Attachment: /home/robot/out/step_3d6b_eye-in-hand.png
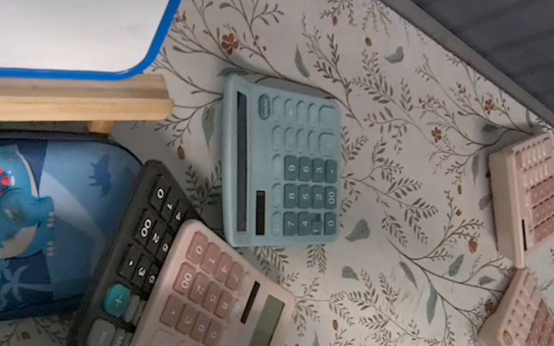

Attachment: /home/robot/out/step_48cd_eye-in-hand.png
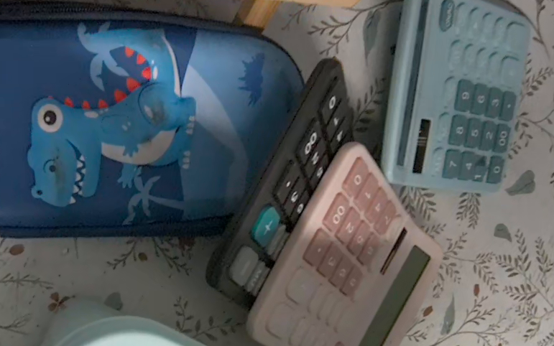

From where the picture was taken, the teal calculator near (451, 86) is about 37.2 centimeters away.
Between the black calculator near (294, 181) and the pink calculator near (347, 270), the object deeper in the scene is the pink calculator.
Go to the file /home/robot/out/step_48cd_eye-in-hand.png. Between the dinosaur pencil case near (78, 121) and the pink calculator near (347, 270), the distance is 18.1 centimeters.
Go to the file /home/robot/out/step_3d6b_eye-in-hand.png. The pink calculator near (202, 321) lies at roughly 33.0 centimeters from the camera.
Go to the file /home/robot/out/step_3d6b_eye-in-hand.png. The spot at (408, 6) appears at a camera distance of 57.5 centimeters.
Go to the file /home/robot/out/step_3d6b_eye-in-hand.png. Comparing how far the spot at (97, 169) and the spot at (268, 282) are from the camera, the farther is the spot at (268, 282).
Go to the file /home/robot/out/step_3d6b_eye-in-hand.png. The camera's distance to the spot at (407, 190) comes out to 53.6 centimeters.
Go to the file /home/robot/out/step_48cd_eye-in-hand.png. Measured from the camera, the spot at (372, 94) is 37.1 centimeters away.
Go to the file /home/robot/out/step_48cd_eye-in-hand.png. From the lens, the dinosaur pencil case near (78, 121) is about 23.1 centimeters away.
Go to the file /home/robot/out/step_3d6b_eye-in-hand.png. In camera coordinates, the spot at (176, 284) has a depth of 30.4 centimeters.
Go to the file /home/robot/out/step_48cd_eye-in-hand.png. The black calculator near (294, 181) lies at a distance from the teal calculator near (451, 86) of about 16.7 centimeters.
